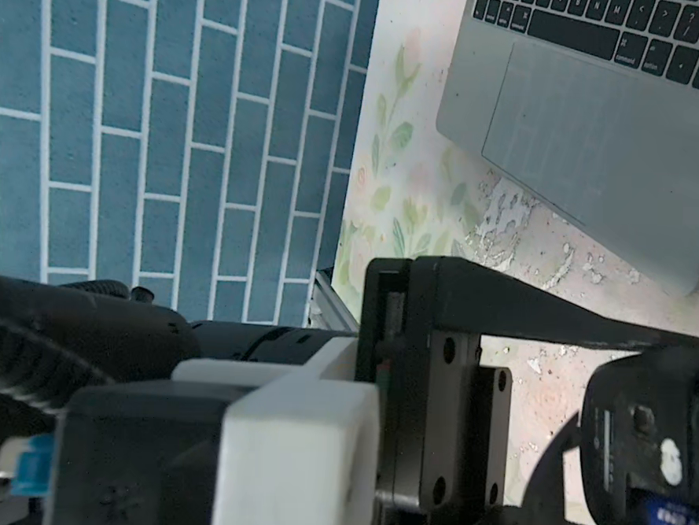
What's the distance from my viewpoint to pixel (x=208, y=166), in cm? 70.6 cm
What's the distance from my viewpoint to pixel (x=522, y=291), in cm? 14.5 cm
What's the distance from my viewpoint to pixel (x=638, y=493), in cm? 11.9 cm
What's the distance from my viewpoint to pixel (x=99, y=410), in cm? 10.0 cm
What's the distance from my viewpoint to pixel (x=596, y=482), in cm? 13.8 cm
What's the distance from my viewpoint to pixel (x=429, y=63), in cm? 52.7 cm
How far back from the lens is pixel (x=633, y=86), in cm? 28.2 cm
